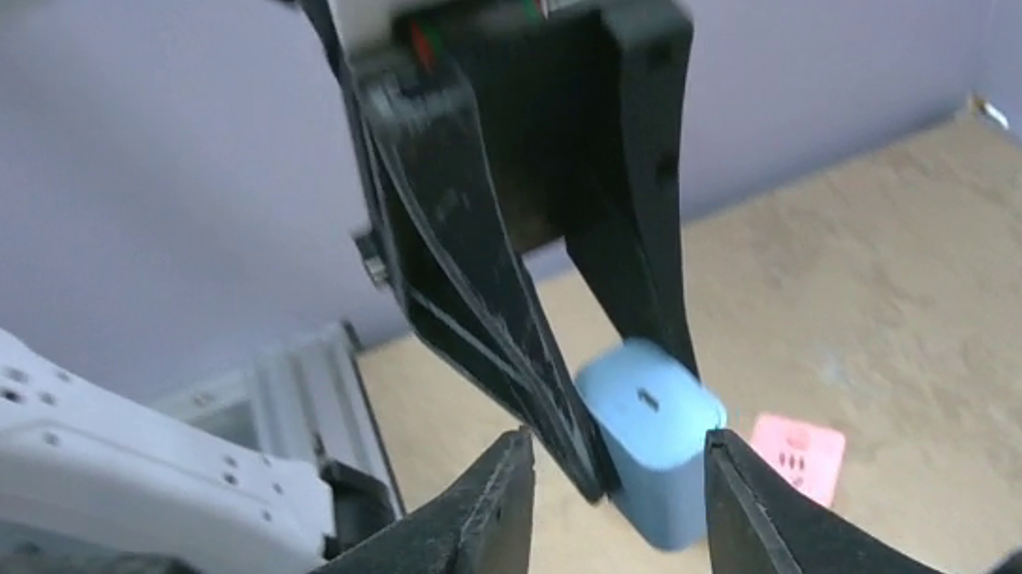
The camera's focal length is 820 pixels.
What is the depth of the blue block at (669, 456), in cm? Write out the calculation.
Real size ≈ 5.7 cm
Edges: (633, 341), (696, 540)
Apparent size = √((696 - 633)² + (540 - 341)²) = 209 px
Depth = focal length × real size / apparent size = 820 × 5.7 / 209 = 22.4 cm
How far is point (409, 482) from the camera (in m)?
0.647
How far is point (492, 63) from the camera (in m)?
0.183
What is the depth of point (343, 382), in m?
0.713
